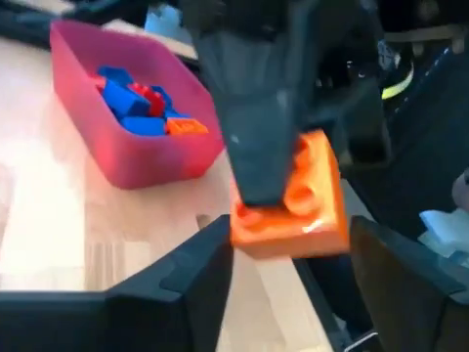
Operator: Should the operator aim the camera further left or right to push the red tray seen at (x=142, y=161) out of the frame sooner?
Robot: right
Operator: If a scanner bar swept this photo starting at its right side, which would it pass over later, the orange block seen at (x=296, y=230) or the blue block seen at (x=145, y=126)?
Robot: the blue block
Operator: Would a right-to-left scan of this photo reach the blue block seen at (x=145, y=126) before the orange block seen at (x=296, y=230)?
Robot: no
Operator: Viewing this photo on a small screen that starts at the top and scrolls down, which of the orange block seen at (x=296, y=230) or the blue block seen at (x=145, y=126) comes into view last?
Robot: the orange block
